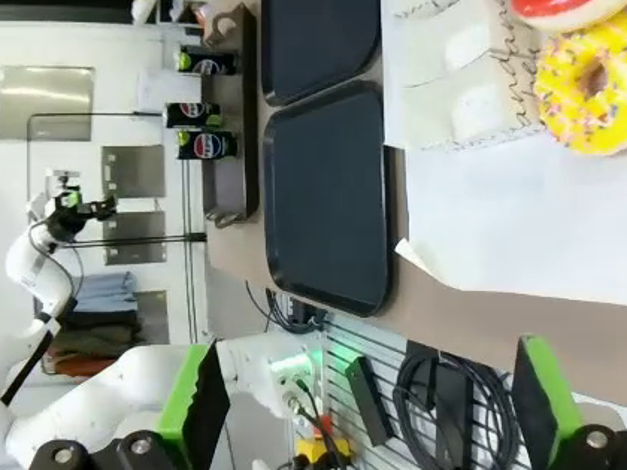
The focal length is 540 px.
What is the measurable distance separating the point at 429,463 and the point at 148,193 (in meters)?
3.55

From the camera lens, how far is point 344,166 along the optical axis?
0.64m

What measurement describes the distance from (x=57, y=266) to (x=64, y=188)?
17.4 centimetres

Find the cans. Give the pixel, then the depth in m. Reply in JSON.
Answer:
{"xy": [202, 111], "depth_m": 1.039}

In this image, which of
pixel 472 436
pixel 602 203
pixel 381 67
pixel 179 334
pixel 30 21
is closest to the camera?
pixel 602 203

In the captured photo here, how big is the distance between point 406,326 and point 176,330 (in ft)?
12.45

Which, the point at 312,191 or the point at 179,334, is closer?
the point at 312,191

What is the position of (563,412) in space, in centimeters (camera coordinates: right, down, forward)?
(5.1, 3.8, 9.9)

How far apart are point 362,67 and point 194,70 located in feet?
1.45

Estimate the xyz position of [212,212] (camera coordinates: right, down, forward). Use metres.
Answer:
(-0.209, -0.045, 1.107)

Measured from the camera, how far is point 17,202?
3.50 meters

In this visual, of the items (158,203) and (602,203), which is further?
(158,203)

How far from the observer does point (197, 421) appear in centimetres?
12.1

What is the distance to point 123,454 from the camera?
9.7 cm

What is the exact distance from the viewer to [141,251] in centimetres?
394.2

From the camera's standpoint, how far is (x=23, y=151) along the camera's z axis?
349.5 cm

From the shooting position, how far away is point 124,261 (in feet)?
12.80

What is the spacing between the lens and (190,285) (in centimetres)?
412.7
